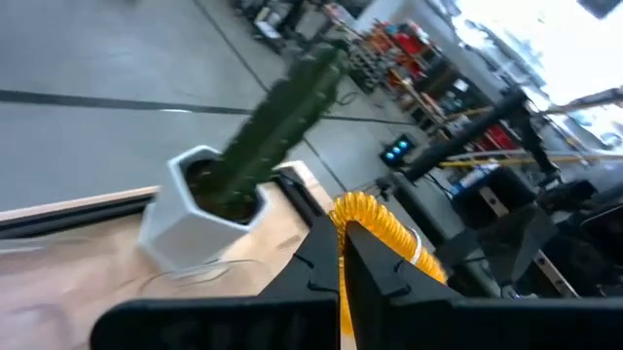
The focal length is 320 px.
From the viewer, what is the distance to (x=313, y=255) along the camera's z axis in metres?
0.08

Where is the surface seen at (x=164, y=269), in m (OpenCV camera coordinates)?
(-0.201, 0.123, 0.420)

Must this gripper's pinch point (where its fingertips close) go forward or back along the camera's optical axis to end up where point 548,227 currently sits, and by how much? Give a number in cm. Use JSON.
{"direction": "forward", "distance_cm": 13.6}

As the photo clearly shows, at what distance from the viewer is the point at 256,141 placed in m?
0.35

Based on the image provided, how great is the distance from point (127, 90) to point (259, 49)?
2.42 metres

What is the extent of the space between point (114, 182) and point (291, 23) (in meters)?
3.82

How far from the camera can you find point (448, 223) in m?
0.97

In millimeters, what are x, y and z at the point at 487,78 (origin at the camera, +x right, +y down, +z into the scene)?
(2458, -1420, 4448)

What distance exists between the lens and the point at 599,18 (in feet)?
10.84

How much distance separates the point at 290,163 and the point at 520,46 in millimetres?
4592

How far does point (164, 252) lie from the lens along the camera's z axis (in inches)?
16.03

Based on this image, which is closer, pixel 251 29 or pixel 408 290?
pixel 408 290

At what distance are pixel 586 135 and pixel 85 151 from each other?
16.906ft

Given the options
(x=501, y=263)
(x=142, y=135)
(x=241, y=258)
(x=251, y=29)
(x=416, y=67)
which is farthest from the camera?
(x=416, y=67)

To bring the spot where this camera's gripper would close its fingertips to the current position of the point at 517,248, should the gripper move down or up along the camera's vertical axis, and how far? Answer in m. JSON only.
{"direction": "down", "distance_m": 0.034}

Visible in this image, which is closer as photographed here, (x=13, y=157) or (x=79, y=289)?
(x=79, y=289)

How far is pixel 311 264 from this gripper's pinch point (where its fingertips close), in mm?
39

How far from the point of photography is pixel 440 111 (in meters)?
4.85

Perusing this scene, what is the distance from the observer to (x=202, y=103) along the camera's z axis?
241.4 cm

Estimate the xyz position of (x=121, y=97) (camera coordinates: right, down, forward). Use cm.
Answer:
(-115.0, -47.9, 186.3)

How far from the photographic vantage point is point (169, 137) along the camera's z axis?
1916 mm

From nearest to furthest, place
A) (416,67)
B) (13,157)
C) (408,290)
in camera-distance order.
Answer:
(408,290) → (13,157) → (416,67)

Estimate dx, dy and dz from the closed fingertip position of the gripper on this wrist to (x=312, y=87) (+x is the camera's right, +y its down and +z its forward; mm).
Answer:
(-11, -114, 217)

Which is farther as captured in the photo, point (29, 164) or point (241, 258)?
point (29, 164)

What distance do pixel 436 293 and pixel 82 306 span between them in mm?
411

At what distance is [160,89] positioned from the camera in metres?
2.16

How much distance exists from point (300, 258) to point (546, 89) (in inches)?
198.48
